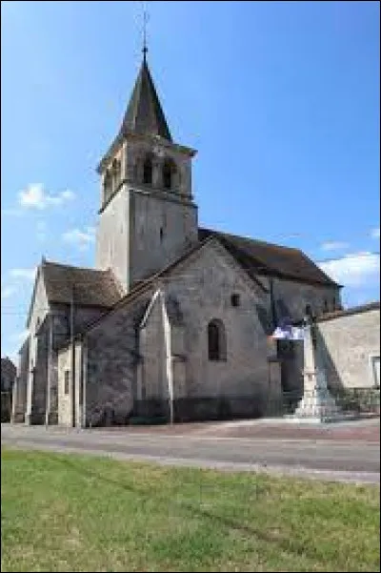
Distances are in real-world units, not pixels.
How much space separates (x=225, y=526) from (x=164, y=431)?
14925 millimetres

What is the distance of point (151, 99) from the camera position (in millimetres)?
41906

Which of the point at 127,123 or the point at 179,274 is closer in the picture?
the point at 179,274

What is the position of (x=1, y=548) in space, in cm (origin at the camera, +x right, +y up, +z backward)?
(-201, -278, -621)

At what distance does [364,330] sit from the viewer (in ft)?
84.8

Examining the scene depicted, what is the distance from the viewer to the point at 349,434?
46.4 ft

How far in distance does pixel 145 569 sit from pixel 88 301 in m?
27.9

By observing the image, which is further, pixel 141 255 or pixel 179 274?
pixel 141 255

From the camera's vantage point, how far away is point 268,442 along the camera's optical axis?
1404 cm

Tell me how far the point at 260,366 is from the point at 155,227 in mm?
11355

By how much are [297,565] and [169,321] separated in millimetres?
22450

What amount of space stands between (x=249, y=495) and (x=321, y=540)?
2.07m

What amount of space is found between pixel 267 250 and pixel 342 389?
20.2m

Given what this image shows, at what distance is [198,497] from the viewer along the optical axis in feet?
25.5

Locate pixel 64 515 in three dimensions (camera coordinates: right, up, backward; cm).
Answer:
(-160, -290, -742)

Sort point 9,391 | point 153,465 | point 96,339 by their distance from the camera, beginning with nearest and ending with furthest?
point 153,465 → point 96,339 → point 9,391

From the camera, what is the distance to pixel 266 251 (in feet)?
144

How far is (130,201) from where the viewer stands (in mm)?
35719

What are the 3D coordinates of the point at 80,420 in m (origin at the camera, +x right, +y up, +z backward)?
(-4.92, -6.01, -26.16)

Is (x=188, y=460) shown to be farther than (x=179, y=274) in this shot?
No

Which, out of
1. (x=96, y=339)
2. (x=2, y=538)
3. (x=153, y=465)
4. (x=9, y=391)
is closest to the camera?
(x=2, y=538)

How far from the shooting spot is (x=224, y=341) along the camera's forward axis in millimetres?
30031

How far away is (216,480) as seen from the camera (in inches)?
345
